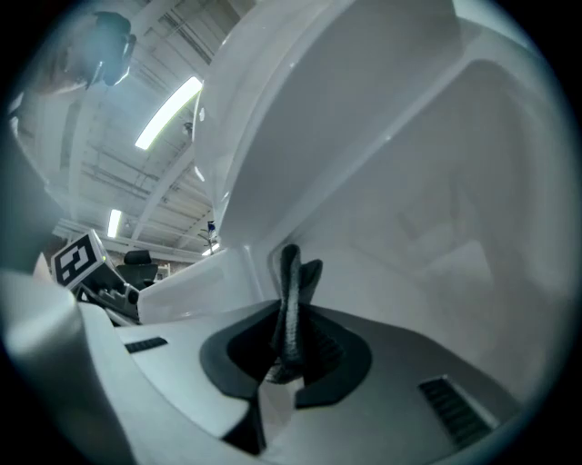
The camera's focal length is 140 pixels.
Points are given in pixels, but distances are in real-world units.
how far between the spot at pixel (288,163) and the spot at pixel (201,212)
~4239 mm
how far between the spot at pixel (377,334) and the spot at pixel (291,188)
~101 mm
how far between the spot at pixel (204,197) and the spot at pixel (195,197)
~227 mm
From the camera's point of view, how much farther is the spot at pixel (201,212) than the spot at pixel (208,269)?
Approximately 3283 mm.
